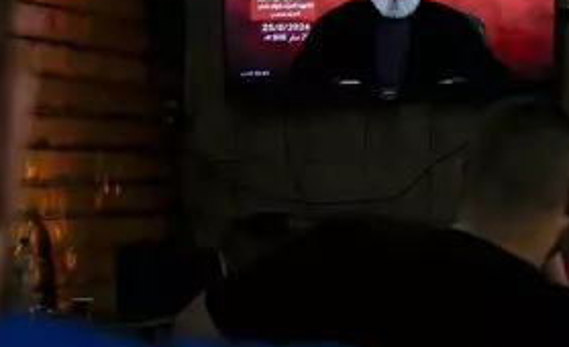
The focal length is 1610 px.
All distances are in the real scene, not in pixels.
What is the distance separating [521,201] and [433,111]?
2771 millimetres

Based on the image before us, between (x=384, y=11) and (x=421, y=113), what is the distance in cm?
42

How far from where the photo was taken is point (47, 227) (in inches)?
174

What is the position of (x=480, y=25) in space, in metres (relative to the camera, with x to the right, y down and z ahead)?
(0.60, -0.46, 4.95)

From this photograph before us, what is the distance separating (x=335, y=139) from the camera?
5.24 metres

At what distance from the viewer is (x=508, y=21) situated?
496 centimetres

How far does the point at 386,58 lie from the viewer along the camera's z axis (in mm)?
5003

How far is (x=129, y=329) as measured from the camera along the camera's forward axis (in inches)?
154

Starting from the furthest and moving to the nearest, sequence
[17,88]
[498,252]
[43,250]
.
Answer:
[43,250], [498,252], [17,88]

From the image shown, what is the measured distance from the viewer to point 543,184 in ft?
7.99

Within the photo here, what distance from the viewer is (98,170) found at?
4.81m

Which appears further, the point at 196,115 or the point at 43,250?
the point at 196,115

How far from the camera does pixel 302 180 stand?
5276 millimetres

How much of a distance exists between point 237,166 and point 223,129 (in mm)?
130

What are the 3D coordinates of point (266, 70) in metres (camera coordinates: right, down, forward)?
(-0.06, -0.32, 5.03)

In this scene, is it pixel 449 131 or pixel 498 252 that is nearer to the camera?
pixel 498 252

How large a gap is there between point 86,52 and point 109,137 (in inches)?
11.9

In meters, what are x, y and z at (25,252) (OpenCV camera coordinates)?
(-0.68, 0.20, 4.18)

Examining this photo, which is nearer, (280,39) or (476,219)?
(476,219)

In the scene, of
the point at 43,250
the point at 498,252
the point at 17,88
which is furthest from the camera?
the point at 43,250

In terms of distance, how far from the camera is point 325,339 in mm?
2158

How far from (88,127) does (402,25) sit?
1.03m

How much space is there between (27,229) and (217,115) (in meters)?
1.19
